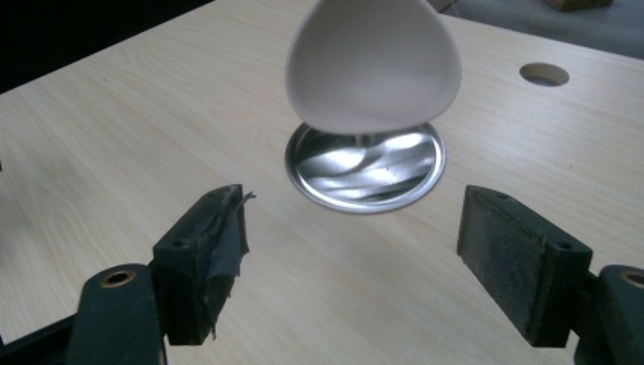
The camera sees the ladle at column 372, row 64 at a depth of 16.8 centimeters.
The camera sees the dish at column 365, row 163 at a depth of 29.6 centimeters.
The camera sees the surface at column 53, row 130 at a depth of 38.4 centimeters.
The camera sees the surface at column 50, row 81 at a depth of 45.9 centimeters.
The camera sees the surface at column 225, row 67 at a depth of 43.6 centimeters.
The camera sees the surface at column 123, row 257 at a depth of 26.4 centimeters.
